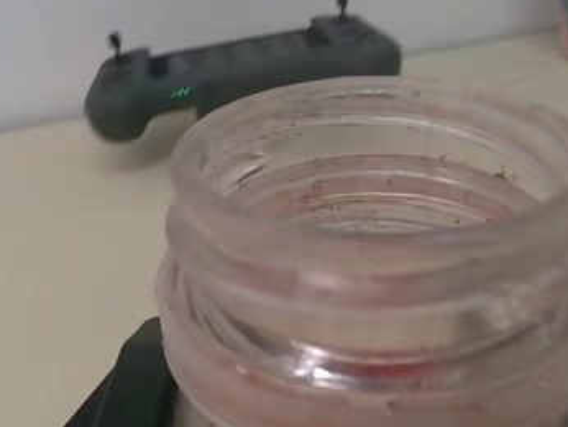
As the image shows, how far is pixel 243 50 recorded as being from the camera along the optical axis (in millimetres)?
485

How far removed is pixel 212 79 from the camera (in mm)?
449

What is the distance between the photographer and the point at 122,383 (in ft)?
0.226

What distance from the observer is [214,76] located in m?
0.450

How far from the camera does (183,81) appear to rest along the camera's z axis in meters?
0.449

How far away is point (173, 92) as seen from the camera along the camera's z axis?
448mm
